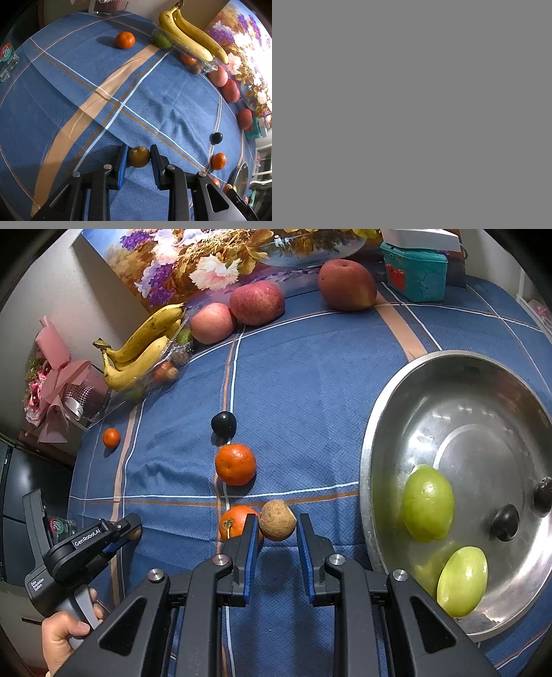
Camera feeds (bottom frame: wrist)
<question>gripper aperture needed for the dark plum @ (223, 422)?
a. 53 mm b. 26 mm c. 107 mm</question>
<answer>b</answer>
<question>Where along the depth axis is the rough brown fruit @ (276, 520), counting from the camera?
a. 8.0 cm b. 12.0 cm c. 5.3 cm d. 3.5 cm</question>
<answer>b</answer>
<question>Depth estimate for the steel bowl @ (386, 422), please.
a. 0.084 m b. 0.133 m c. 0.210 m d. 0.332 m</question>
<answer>b</answer>
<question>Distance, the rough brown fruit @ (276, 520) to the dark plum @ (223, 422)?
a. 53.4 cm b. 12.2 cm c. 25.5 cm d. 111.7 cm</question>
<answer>b</answer>
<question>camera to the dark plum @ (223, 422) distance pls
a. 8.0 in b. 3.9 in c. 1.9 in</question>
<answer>a</answer>
